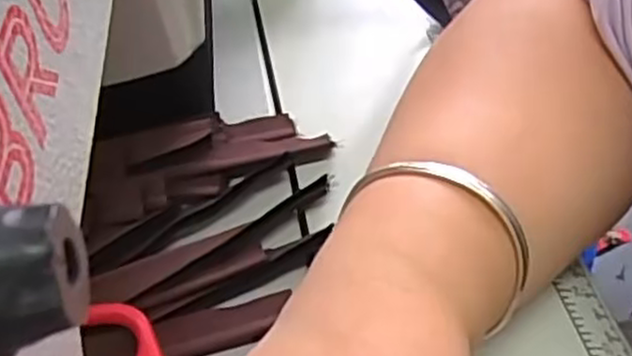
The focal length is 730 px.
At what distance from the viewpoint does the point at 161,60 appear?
323 mm

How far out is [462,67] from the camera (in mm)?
290

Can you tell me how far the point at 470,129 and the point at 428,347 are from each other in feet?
0.302

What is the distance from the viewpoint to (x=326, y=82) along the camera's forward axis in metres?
0.384

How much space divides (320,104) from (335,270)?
155 millimetres

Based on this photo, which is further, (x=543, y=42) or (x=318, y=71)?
(x=318, y=71)

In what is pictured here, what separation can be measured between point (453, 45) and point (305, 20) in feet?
0.468

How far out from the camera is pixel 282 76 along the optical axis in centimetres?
38.7

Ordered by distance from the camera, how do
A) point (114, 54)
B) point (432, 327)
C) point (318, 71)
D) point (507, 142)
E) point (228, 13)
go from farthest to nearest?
1. point (228, 13)
2. point (318, 71)
3. point (114, 54)
4. point (507, 142)
5. point (432, 327)

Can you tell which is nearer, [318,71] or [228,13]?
[318,71]

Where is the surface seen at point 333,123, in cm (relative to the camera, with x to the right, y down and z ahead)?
(0.8, -2.7, 35.9)

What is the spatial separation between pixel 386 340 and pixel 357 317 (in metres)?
0.010

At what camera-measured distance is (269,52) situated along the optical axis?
40.4cm

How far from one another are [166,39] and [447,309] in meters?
0.172

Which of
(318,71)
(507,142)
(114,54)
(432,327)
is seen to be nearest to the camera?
(432,327)

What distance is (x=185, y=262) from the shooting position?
0.312 m

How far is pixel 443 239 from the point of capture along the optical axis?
23.0cm

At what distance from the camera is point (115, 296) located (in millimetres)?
299

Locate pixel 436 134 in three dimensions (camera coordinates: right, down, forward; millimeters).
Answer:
(44, -16, 269)

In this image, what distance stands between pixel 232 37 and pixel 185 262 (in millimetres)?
159

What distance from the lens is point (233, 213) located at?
1.081ft

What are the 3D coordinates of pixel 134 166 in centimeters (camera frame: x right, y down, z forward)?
(-8.3, -0.6, 33.5)

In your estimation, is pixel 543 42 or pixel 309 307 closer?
pixel 309 307
